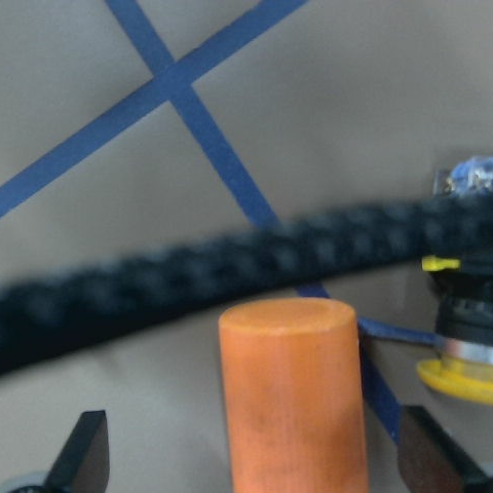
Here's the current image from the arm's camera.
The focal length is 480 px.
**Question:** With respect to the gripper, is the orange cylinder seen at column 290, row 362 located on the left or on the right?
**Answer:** I'd say right.

